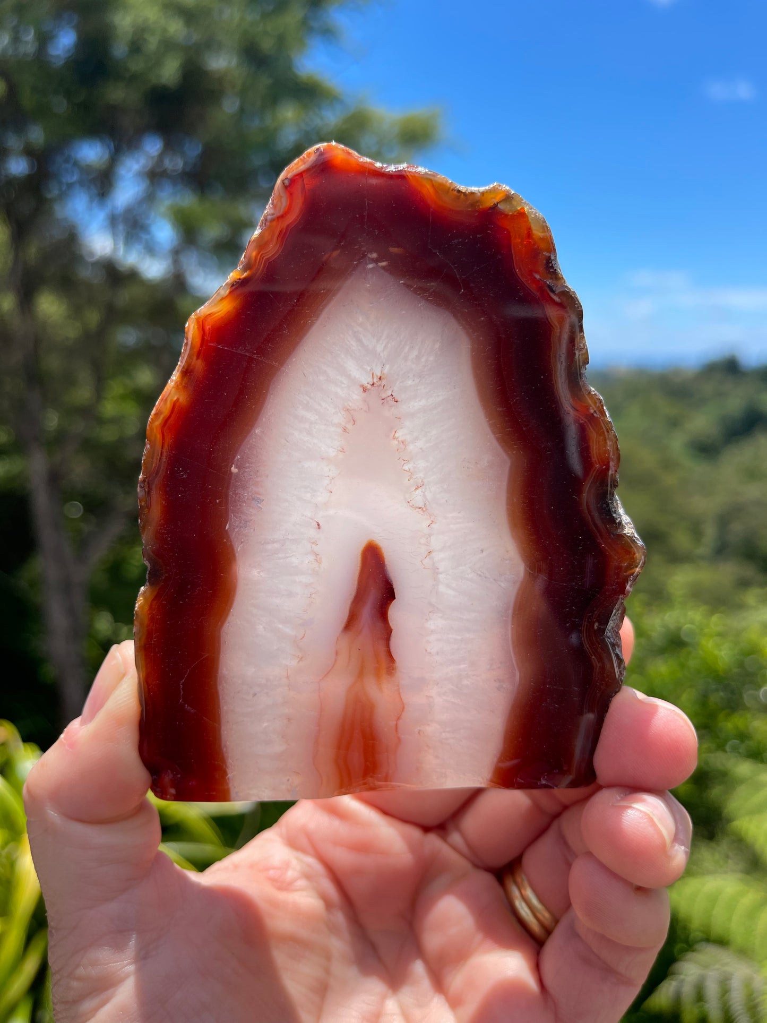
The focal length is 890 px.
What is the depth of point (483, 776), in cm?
13.9
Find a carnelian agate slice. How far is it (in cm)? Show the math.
Pixel: (381, 507)
Edge pixels: (356, 789), (412, 170)
Size in the image = sqrt((412 - 356)**2 + (789 - 170)**2) = 622 px
Actual size ~ 8.9 cm
Distance = focal length * actual size / size in the image = 890 * 8.9 / 622 = 12.7 cm
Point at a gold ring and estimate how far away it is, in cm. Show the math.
Pixel: (527, 902)
Edge pixels: (506, 866), (545, 939)
Size in the image = sqrt((545 - 506)**2 + (939 - 866)**2) = 83 px
Actual size ~ 1.5 cm
Distance = focal length * actual size / size in the image = 890 * 1.5 / 83 = 16.1 cm
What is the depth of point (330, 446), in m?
0.13
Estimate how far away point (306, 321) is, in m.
0.12
